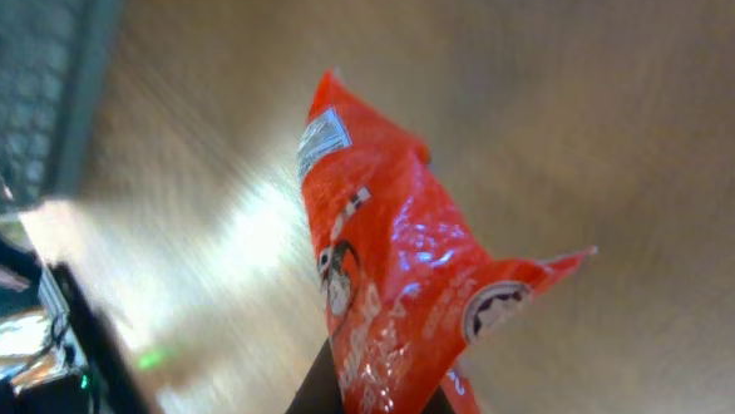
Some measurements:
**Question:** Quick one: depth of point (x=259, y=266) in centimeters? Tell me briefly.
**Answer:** Close to 33.9 centimeters.

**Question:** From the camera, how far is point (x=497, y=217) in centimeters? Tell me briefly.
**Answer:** Estimated at 22.3 centimeters.

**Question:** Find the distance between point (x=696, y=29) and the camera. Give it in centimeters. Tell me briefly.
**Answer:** About 17.0 centimeters.

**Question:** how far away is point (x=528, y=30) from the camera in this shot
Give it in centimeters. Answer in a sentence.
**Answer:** The depth is 20.9 centimeters.

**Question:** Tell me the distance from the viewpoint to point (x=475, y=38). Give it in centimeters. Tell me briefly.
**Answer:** About 22.5 centimeters from the camera.

